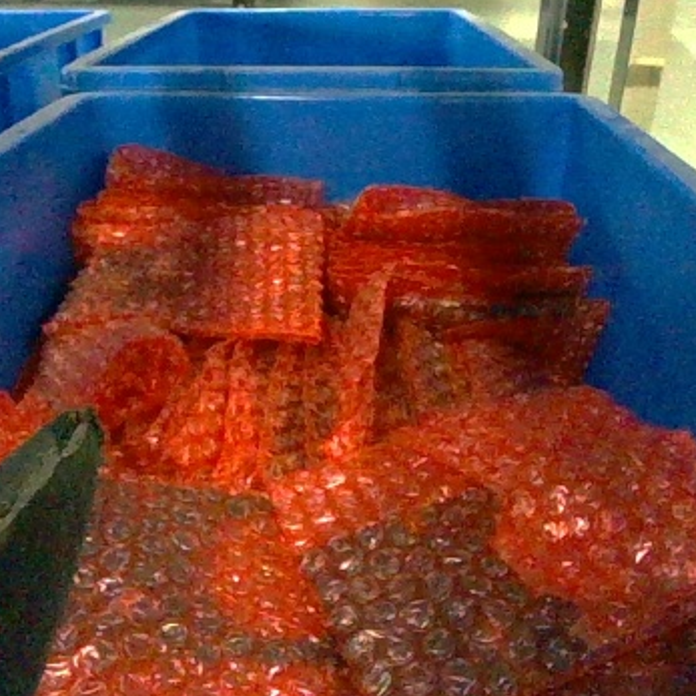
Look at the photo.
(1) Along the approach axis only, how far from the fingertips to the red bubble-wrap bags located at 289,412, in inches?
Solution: The red bubble-wrap bags located at 289,412: 7.2 in.
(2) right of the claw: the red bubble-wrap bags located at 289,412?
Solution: No.
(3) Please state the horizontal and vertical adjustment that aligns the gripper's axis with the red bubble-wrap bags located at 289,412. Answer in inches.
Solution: You'd move 1.4 in left and 6.3 in down.
